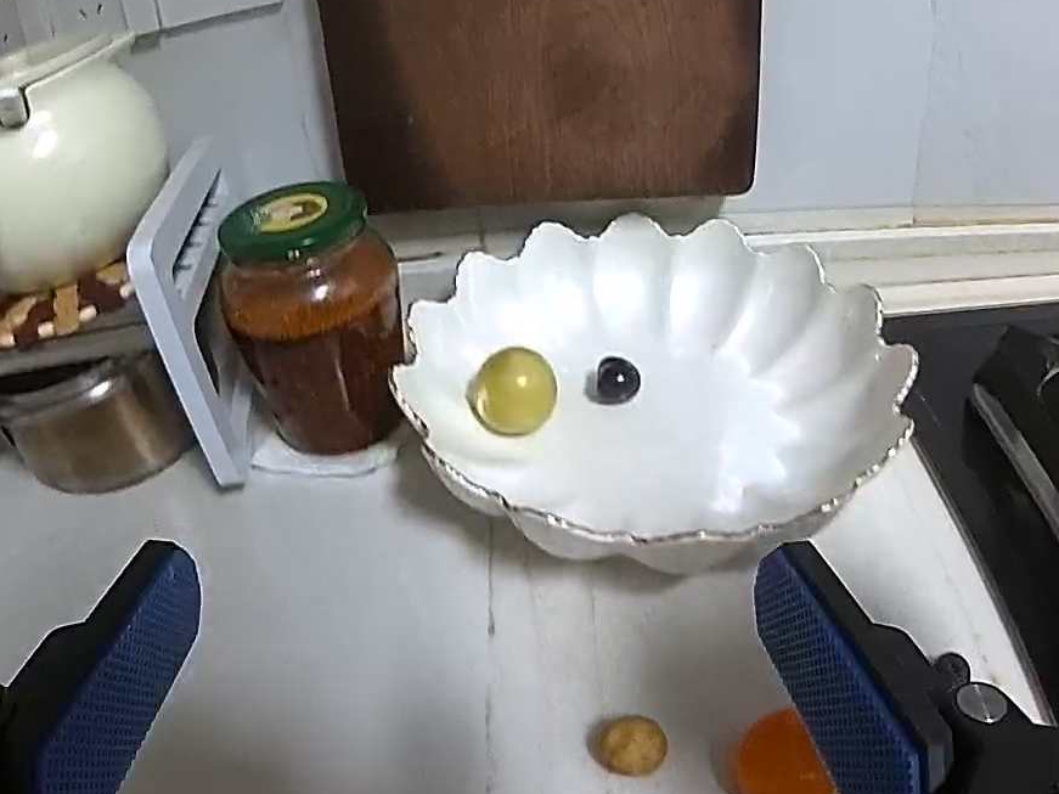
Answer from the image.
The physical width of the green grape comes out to 5.1 centimetres.
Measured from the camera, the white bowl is 45.5 centimetres away.
